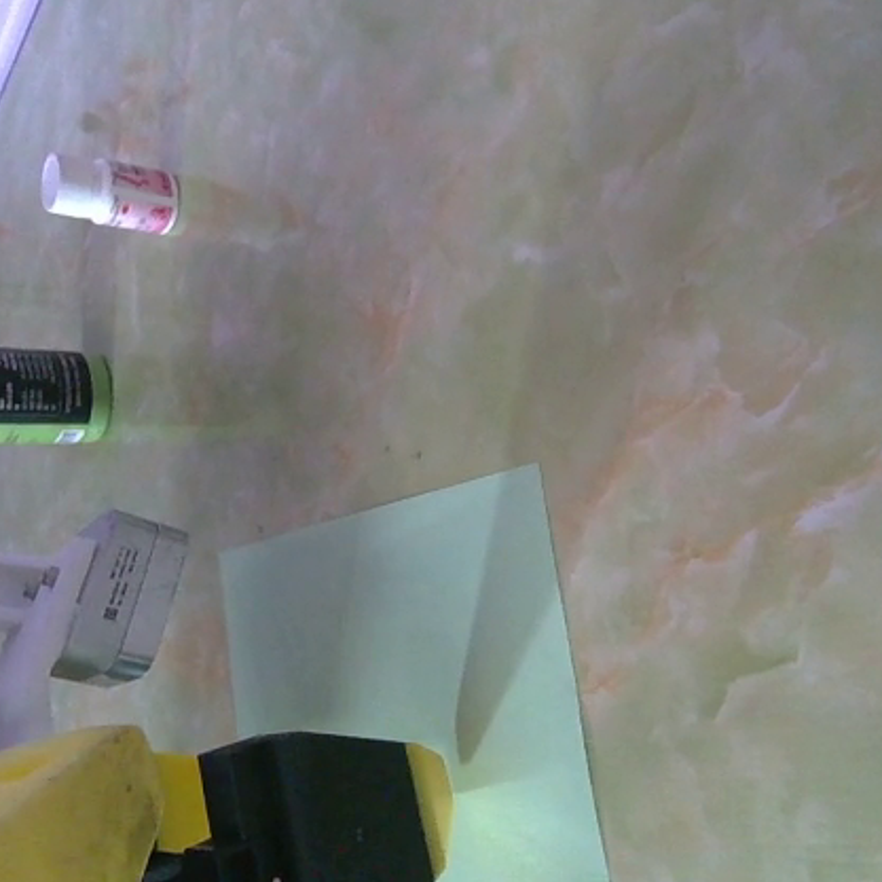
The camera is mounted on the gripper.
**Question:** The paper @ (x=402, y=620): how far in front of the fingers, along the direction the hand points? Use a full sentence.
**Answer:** To be level with the paper @ (x=402, y=620), the gripper must still advance 0.149m.

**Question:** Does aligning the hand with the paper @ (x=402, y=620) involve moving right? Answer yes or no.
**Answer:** no

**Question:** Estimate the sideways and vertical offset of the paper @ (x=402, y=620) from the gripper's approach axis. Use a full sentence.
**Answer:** To line the gripper up with the paper @ (x=402, y=620) in its own frame, it should move 0.049m left and 0.097m down.

